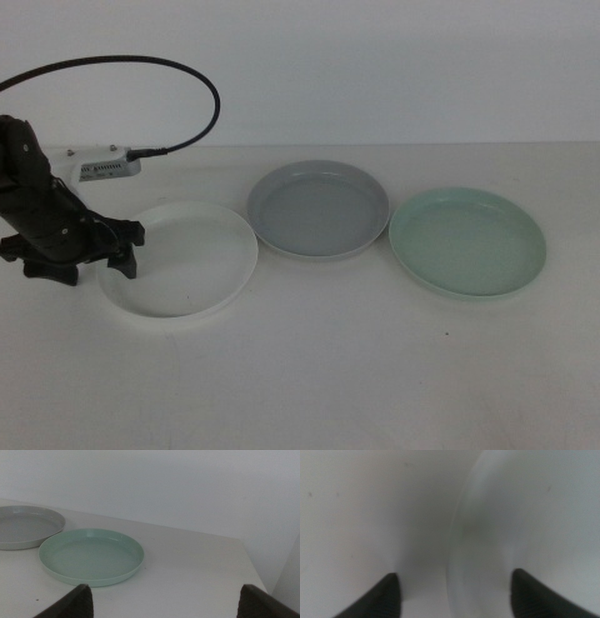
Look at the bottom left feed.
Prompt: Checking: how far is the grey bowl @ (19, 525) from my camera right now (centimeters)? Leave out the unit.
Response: 53.3

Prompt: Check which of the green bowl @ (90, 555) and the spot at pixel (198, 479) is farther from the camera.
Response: spot at pixel (198, 479)

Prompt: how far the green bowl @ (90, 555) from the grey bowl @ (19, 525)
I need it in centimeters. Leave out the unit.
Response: 20.2

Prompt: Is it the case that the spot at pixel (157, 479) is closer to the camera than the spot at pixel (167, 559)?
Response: nope

